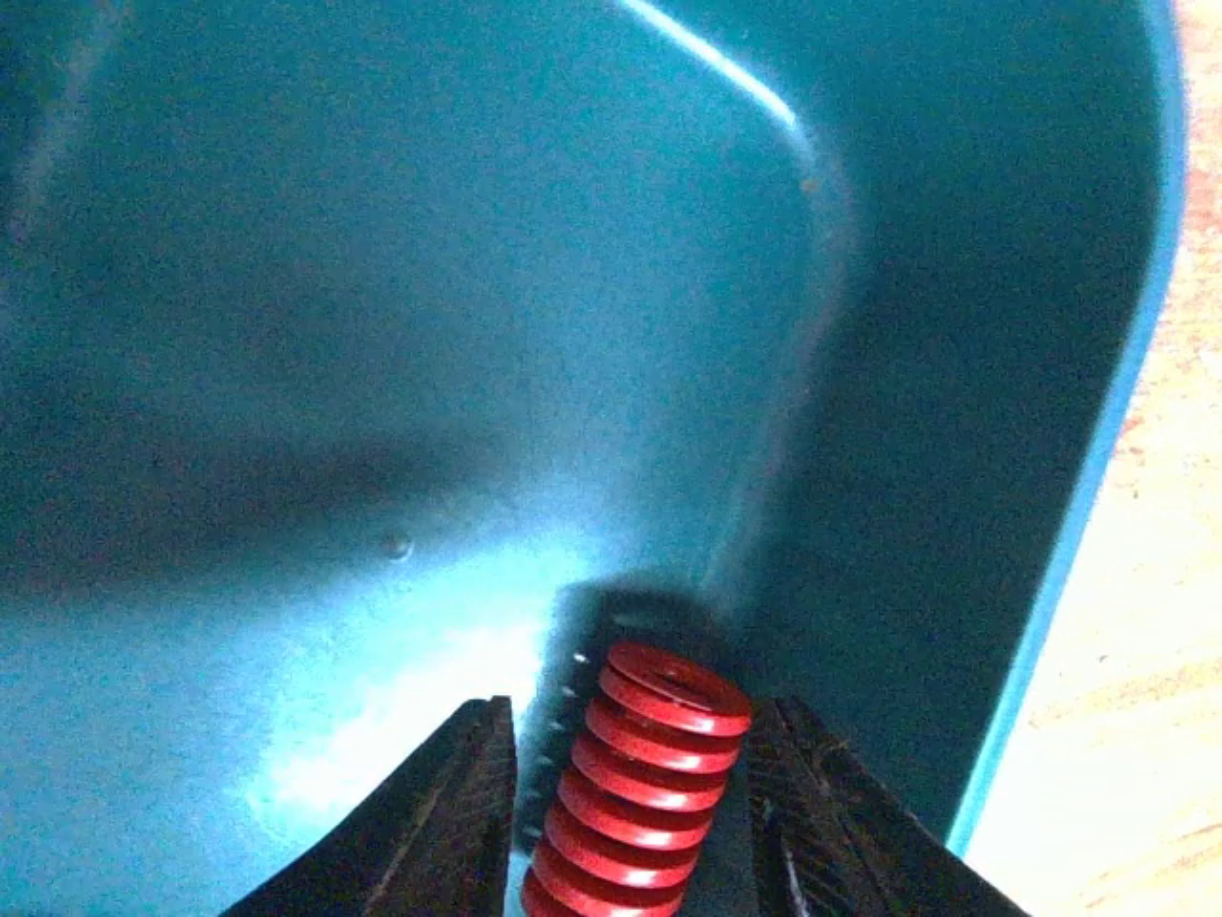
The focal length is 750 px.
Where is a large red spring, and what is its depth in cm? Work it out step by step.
Location: (631, 816)
Edge pixels: (565, 771), (710, 826)
Span in the image = √((710 - 565)² + (826 - 771)²) = 155 px
Actual span ≈ 2.8 cm
Distance from the camera = focal length · actual span / span in the image = 750 · 2.8 / 155 = 13.5 cm
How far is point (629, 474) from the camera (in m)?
0.148
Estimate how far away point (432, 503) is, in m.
0.135
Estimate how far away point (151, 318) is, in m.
0.115
